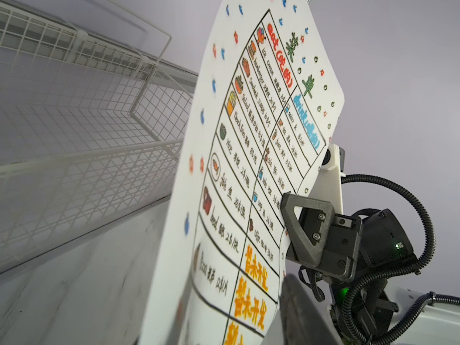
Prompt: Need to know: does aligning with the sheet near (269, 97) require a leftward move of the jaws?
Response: no

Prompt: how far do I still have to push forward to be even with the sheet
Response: about 121 millimeters

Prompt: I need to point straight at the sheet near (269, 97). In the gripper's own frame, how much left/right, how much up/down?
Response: 22 millimeters to the right and 35 millimeters up

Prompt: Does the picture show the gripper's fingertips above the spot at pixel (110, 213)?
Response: no

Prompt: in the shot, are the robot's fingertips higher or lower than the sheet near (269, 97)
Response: lower

